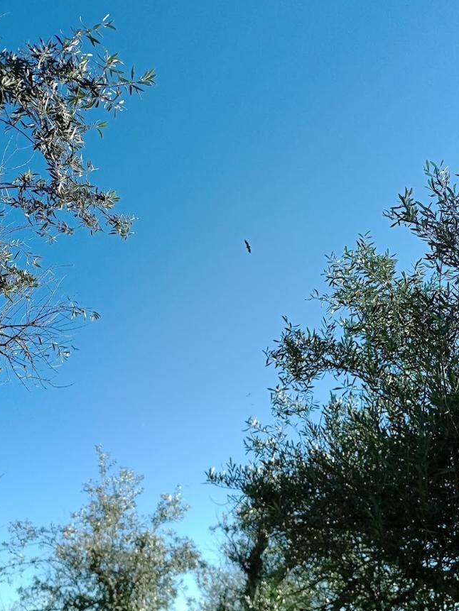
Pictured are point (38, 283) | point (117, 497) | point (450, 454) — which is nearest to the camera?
point (450, 454)

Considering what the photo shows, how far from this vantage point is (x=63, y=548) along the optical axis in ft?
68.5

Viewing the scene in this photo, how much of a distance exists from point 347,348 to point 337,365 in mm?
340

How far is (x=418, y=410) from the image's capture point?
5017mm

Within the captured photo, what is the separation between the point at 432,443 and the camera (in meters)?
4.78

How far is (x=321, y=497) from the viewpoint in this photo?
18.4 feet

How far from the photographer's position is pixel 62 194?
512cm

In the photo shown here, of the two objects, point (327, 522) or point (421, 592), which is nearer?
point (421, 592)

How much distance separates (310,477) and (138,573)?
18.0 m

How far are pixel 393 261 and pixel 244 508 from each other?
4.75 m

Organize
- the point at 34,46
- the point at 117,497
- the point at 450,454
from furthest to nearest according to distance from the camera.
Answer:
the point at 117,497 > the point at 450,454 > the point at 34,46

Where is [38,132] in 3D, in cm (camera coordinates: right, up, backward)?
(-180, 164, -449)

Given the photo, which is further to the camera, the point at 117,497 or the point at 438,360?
the point at 117,497

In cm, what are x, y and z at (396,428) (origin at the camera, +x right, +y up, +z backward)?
(180, -132, -520)

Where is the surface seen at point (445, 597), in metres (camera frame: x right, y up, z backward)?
(1.99, -2.68, -4.51)

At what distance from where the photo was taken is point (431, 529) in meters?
4.48

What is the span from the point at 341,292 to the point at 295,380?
5.11ft

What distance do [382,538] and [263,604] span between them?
15.1 m

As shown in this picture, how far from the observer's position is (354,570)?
4927mm

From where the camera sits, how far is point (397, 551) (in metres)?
4.47

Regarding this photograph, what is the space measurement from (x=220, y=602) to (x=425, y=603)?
1970 cm

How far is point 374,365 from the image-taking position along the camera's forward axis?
6427 mm

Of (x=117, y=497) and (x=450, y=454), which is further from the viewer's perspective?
(x=117, y=497)
